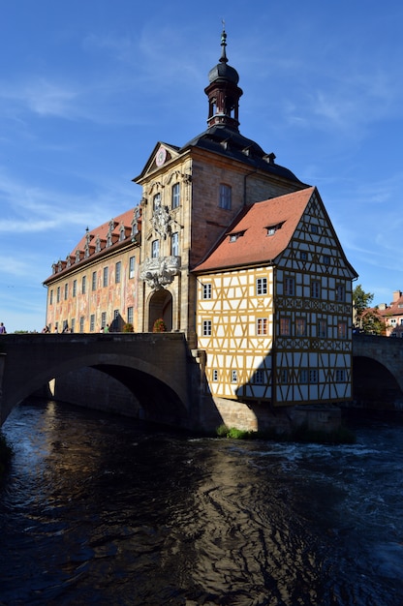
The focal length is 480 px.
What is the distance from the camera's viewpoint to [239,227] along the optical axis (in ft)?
87.7

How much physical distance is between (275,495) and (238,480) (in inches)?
70.2

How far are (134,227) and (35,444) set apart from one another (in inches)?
652

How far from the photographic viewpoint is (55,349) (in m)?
20.0

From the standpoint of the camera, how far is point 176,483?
16.2 m

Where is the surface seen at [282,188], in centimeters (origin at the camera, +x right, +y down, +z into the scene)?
(515, -731, 3073)

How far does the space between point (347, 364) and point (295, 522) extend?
45.2 ft

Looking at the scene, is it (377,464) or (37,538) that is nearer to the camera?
(37,538)

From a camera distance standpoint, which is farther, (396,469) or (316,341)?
(316,341)

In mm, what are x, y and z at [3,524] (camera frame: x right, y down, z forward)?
(-5173, 5780, 12602)

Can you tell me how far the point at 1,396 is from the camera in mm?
17109

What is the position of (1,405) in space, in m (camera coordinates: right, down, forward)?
(-7.21, 3.68, 17.39)

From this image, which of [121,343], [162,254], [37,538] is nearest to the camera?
[37,538]

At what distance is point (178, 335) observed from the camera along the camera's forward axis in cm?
2525

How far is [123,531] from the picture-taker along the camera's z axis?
481 inches

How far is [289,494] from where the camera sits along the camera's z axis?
1520 cm

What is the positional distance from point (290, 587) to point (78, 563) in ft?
14.7

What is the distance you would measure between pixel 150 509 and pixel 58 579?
4.33 meters

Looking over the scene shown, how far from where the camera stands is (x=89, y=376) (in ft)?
114

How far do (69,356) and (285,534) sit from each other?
472 inches

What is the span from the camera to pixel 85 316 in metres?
40.9

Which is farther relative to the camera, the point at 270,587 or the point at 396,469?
the point at 396,469

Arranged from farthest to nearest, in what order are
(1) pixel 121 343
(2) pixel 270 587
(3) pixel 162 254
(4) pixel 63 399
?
1. (4) pixel 63 399
2. (3) pixel 162 254
3. (1) pixel 121 343
4. (2) pixel 270 587
